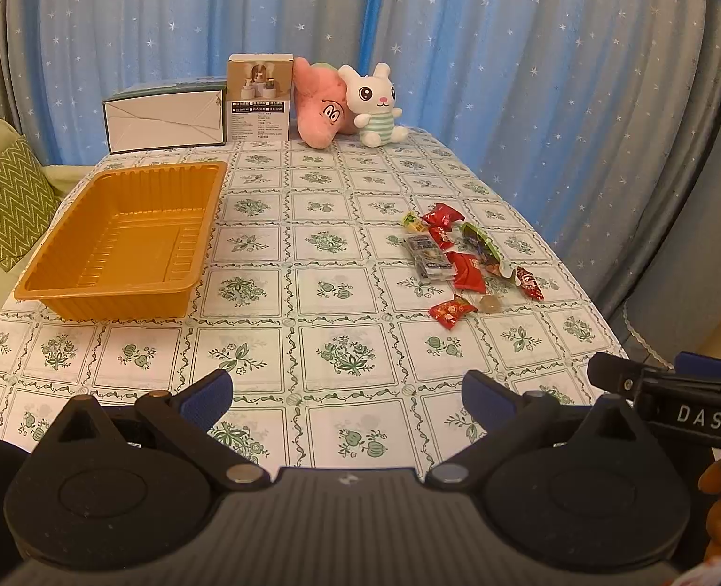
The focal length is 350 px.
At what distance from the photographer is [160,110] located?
0.553m

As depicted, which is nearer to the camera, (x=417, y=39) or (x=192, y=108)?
(x=192, y=108)

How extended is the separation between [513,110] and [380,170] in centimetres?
57.3

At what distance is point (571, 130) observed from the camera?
0.888m

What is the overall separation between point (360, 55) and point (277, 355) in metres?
0.805

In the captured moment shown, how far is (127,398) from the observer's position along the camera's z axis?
0.814 feet

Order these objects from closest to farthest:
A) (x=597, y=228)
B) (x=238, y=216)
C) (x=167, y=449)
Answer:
(x=167, y=449), (x=238, y=216), (x=597, y=228)

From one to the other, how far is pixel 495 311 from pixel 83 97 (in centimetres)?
142.0

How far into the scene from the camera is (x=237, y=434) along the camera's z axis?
0.251 m

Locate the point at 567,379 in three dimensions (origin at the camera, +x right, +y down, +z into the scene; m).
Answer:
(0.229, 0.096, 0.332)

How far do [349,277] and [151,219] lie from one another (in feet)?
0.988

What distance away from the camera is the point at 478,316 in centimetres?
38.7

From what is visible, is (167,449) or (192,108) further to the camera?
(192,108)

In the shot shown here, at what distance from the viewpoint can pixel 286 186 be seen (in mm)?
534

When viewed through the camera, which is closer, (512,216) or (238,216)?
(238,216)

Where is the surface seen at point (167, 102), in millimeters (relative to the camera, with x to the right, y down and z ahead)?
(-381, -380, 547)

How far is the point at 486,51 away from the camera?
76.1 cm

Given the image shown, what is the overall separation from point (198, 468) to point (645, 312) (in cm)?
142.7

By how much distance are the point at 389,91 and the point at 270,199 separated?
0.378 meters

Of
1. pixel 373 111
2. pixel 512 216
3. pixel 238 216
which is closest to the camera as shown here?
pixel 238 216

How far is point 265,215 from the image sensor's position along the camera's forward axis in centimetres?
47.2

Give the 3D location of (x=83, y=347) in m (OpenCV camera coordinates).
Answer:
(-0.277, 0.057, 0.269)

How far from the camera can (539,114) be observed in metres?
0.835
